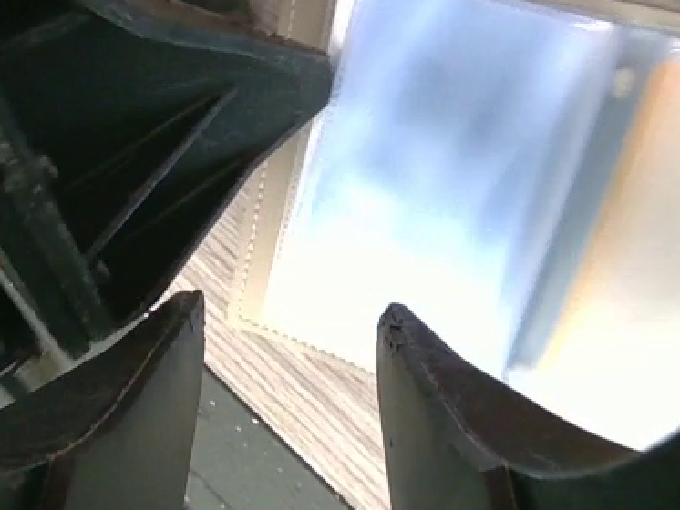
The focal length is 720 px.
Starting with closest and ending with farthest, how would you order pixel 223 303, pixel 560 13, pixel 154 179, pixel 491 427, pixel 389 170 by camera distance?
pixel 491 427, pixel 154 179, pixel 560 13, pixel 389 170, pixel 223 303

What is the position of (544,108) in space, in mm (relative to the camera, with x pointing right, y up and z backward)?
(45, 32, -159)

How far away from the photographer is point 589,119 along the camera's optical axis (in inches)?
6.13

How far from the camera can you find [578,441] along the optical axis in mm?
79

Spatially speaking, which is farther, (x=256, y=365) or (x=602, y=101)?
(x=256, y=365)

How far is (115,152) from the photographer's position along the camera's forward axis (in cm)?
12.5

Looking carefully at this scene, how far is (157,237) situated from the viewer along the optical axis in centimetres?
14.3

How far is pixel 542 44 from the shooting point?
0.155m

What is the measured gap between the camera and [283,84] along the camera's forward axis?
0.499 feet

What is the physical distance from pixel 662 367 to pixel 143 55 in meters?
0.129

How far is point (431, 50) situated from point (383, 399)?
0.266ft

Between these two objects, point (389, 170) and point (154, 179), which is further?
point (389, 170)

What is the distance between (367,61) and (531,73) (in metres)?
0.040

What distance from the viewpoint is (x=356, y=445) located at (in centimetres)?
21.3

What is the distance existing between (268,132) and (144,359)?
6.9cm

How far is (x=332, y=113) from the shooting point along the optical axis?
18.2 centimetres

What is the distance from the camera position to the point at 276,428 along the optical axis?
0.740 feet

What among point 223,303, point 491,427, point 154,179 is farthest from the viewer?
point 223,303

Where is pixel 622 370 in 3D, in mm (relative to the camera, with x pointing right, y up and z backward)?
(65, -27, -169)

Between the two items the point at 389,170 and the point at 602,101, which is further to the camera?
the point at 389,170

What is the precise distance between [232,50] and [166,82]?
0.015 m

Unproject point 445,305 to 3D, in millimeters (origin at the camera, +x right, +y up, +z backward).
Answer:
(27, -13, -185)
